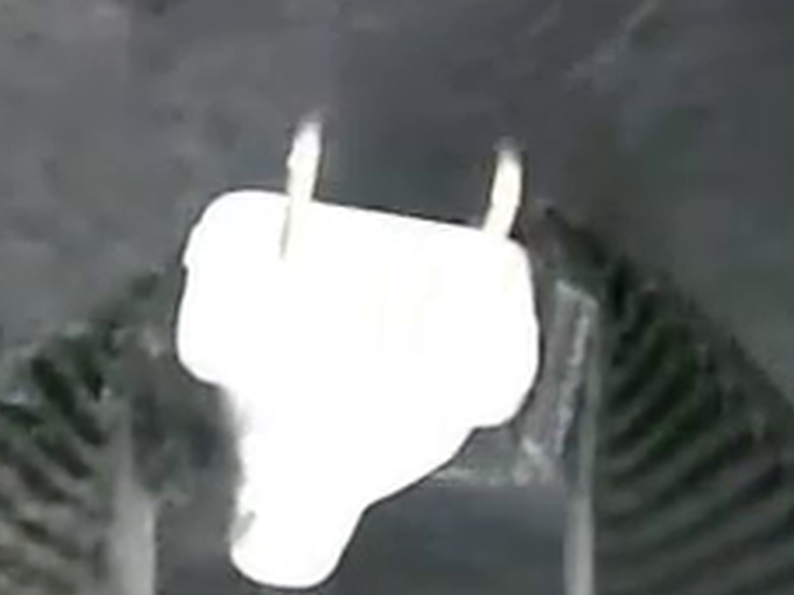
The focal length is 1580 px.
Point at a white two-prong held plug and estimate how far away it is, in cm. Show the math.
Location: (351, 341)
Edge pixels: (180, 355), (536, 355)
Span in pixels = 536 - 180 = 356 px
Physical span ~ 2.6 cm
Depth = focal length * physical span / span in pixels = 1580 * 2.6 / 356 = 11.5 cm
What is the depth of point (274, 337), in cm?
11.7
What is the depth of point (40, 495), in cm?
10.0
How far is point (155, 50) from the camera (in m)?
0.13
